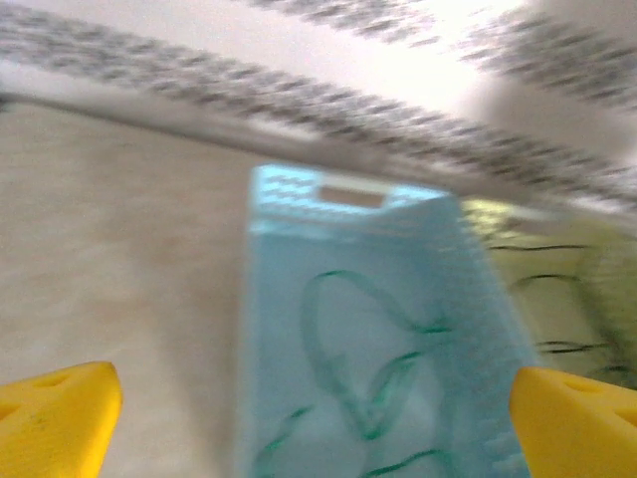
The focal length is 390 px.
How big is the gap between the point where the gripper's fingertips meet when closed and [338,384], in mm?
241

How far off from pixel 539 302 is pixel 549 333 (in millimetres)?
43

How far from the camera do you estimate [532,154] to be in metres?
0.542

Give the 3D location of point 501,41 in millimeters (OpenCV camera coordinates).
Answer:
(217, -230, 444)

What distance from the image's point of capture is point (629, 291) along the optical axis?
0.425 meters

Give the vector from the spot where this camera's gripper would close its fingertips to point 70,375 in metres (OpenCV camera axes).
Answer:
(-0.052, -0.006, -0.011)

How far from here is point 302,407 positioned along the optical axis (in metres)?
0.298

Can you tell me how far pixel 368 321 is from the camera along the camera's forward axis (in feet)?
1.216

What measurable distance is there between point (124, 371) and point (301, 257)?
19.2 centimetres

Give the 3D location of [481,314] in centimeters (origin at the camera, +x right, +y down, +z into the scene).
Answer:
(14.6, 6.2, 33.6)

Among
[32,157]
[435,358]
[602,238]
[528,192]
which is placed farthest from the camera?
[528,192]

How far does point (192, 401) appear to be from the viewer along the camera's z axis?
28.6cm

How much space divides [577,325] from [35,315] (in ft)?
1.752

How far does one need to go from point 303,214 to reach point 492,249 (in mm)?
225

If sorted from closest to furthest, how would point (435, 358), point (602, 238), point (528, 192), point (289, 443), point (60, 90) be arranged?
1. point (289, 443)
2. point (435, 358)
3. point (602, 238)
4. point (60, 90)
5. point (528, 192)

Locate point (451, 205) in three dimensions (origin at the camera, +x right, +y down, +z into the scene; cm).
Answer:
(14.3, -3.8, 40.1)

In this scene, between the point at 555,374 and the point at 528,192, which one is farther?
the point at 528,192

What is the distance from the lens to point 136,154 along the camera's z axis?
463 mm

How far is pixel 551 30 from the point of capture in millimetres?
435

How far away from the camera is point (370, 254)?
434 mm

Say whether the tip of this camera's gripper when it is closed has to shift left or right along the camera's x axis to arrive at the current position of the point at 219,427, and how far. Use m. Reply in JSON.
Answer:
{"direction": "left", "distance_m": 0.067}

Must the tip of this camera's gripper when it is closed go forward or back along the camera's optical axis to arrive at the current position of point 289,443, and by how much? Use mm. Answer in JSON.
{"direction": "forward", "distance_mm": 184}

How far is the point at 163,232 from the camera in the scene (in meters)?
0.391

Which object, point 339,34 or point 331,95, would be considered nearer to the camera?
point 339,34

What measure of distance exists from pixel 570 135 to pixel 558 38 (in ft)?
0.453

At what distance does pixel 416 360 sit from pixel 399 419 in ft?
0.195

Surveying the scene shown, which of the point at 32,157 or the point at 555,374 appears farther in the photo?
the point at 32,157
